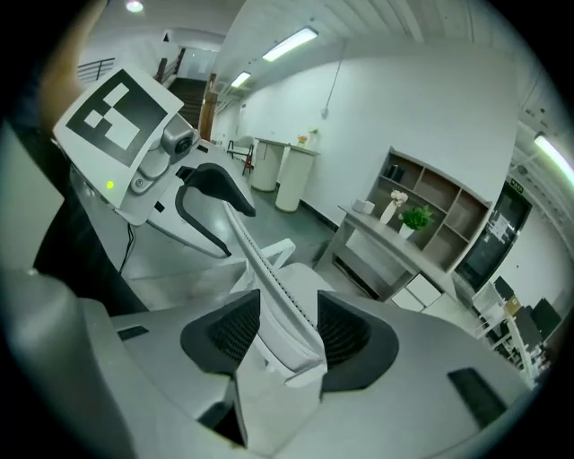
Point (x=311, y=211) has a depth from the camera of one hundred eighty centimetres.
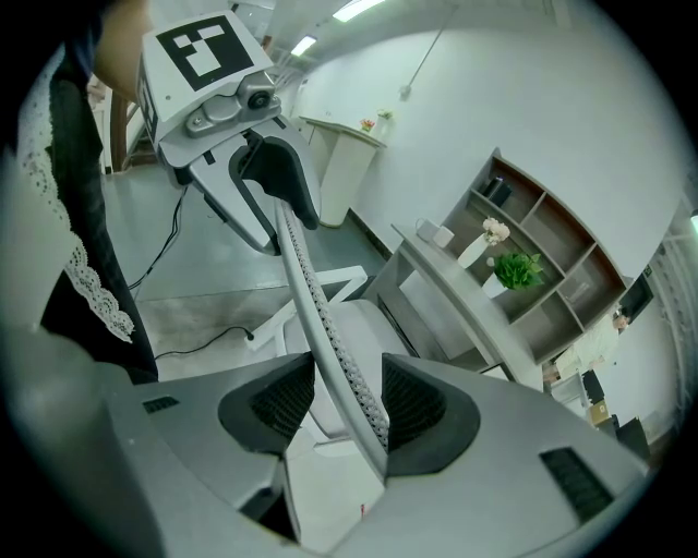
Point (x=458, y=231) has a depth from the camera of eighty-five centimetres.
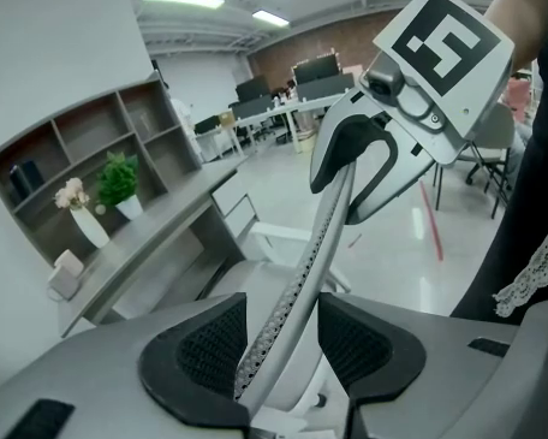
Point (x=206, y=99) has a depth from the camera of three hundred seventy-nine centimetres.
